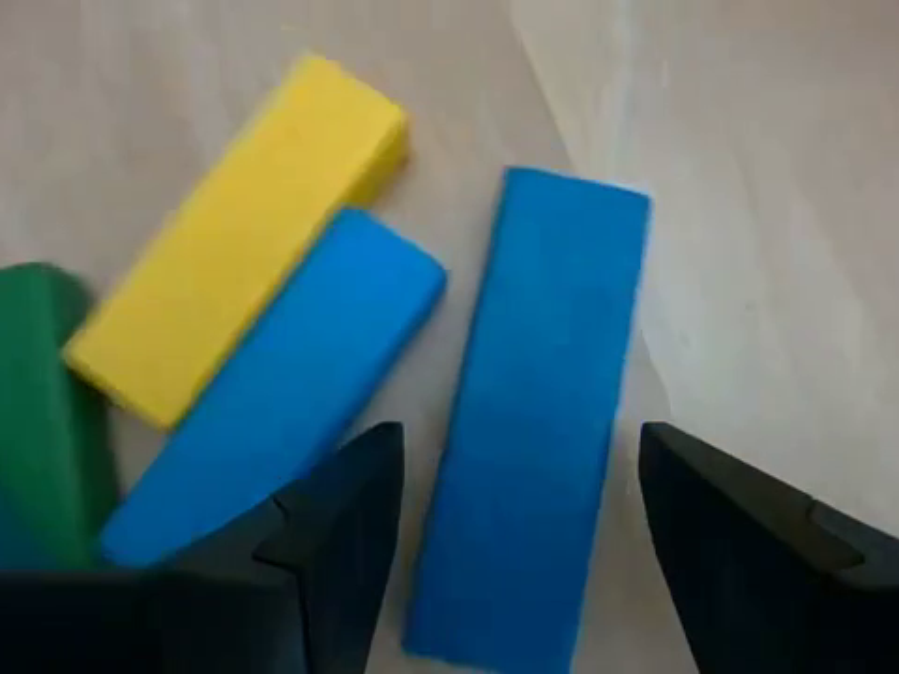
nearest to tool tip (the yellow bar located at x=238, y=233 vs the blue bar located at x=536, y=377): The blue bar
the green block located at x=14, y=401 distance to camera: 11 cm
jaw alignment to the green block located at x=14, y=401: 9 cm to the left and 1 cm up
